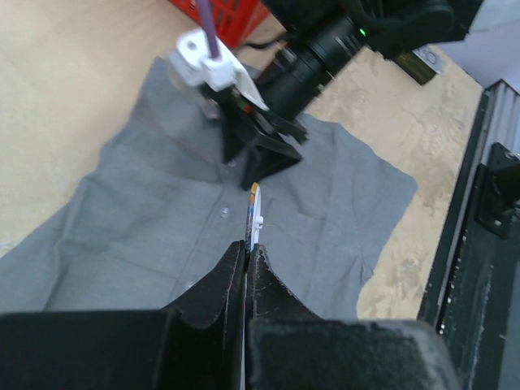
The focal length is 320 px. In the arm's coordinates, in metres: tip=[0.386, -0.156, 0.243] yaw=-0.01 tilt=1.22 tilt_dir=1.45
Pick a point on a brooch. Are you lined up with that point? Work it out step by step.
Brooch: at (255, 212)
Going straight down, the gripper lands at: (194, 289)
Offset right in the picture ≈ 0.001 m
Offset up in the picture ≈ 0.016 m
Picture right, in the arm's axes = (cos(yaw), sin(yaw)) = (cos(-0.01), sin(-0.01)) = (1.000, -0.010)
Picture up, in the arm's axes = (-sin(yaw), cos(yaw)) = (0.010, 1.000)
Move = offset right · picture right + offset up · picture up = 0.001 · (1.000, -0.010) + 0.016 · (0.010, 1.000) = (0.001, 0.016) m
Target = tip + move = (0.386, -0.156) + (0.001, 0.016) = (0.387, -0.140) m
Length of the move = √(0.001² + 0.016²) = 0.016 m
Lined up (within 0.02 m)? 0.016 < 0.02, so yes
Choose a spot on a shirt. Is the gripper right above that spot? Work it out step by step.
Shirt: at (146, 210)
Going straight down, the gripper lands at: (194, 289)
Offset right in the picture ≈ -0.061 m
Offset up in the picture ≈ 0.084 m
Picture right, in the arm's axes = (cos(yaw), sin(yaw)) = (cos(-0.01), sin(-0.01)) = (1.000, -0.010)
Picture up, in the arm's axes = (-sin(yaw), cos(yaw)) = (0.010, 1.000)
Move = offset right · picture right + offset up · picture up = -0.061 · (1.000, -0.010) + 0.084 · (0.010, 1.000) = (-0.060, 0.085) m
Target = tip + move = (0.386, -0.156) + (-0.060, 0.085) = (0.326, -0.071) m
Length of the move = √((-0.060)² + 0.085²) = 0.104 m
Lined up (within 0.02 m)? 0.104 ≥ 0.02, so no
